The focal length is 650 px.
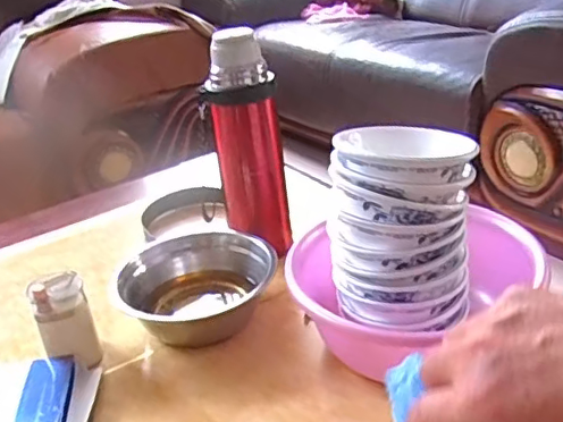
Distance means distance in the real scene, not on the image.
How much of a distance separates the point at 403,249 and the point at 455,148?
106mm

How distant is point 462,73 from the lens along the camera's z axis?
66.99 inches

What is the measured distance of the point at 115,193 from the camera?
1042mm

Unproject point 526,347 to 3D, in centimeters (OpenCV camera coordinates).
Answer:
(11.1, 6.2, 29.7)

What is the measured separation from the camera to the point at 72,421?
0.544 meters

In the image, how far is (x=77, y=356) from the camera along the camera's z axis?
609 mm

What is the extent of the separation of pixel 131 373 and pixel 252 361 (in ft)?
0.382

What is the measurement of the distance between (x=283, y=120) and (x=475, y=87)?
42.96 inches

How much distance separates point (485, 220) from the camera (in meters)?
0.646

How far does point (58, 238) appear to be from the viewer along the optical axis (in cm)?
89.5

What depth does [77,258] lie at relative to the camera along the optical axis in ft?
2.798

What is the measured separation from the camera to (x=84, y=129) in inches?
71.58

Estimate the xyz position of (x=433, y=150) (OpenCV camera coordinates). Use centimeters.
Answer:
(13.0, -5.2, 56.0)

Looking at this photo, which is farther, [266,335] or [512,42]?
[512,42]

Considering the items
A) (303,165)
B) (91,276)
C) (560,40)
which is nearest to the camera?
(91,276)

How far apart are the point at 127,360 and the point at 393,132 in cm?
34.0

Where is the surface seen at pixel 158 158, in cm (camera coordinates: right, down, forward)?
(-37.6, -16.1, 196.1)

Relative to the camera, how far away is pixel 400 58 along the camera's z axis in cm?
195.4

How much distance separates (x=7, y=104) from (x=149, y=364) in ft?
5.268

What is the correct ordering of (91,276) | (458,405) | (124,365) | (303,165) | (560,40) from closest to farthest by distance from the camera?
(458,405)
(124,365)
(91,276)
(560,40)
(303,165)

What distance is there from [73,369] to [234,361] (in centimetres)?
15.1

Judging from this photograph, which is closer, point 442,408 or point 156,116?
point 442,408

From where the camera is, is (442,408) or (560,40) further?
(560,40)
